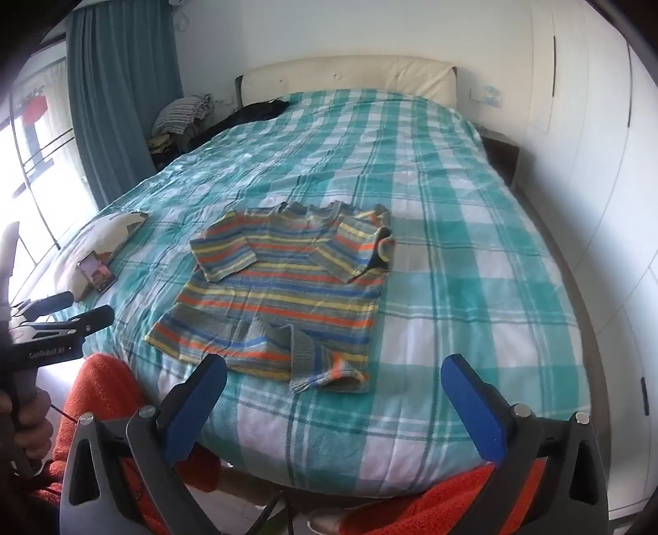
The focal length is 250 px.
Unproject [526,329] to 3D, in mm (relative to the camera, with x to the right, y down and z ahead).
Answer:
(307, 73, 312)

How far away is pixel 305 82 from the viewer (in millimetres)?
1361

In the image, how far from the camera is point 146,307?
0.411 m

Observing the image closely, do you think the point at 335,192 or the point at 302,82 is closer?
the point at 335,192

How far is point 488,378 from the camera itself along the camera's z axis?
10.91 inches

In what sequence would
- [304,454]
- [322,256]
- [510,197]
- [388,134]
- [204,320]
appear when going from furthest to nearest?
[388,134] > [510,197] > [322,256] > [204,320] > [304,454]

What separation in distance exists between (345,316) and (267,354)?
0.126m

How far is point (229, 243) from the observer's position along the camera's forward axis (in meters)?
0.518

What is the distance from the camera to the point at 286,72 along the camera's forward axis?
4.426ft

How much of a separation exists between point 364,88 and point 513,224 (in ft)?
4.685

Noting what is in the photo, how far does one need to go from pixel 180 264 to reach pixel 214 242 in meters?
0.094

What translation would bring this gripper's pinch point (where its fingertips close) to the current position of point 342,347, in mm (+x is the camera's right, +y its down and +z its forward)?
(11, 50, 203)

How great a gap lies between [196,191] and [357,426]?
87.2cm

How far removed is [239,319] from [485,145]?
1.640 meters

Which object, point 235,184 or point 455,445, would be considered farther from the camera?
point 235,184

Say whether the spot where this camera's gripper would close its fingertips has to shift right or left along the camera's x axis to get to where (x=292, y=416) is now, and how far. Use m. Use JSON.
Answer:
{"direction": "left", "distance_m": 0.053}

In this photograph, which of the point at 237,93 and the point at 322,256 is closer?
the point at 322,256

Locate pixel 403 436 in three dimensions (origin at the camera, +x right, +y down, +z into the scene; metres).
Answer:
(0.084, 0.183, 0.255)

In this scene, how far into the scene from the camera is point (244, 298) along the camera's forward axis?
0.405 metres

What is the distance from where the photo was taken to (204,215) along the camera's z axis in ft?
2.024

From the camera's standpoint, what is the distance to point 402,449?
0.249 m

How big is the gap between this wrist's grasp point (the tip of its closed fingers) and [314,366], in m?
0.186

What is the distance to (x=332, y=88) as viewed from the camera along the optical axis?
1.355 meters

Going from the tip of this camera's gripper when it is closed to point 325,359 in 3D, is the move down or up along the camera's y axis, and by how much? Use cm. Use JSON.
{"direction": "down", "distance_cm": 5.9}

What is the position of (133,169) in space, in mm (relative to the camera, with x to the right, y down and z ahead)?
(-1618, -919, 1419)

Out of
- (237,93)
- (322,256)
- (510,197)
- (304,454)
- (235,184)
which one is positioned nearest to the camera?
(304,454)

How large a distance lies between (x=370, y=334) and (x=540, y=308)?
31.2 centimetres
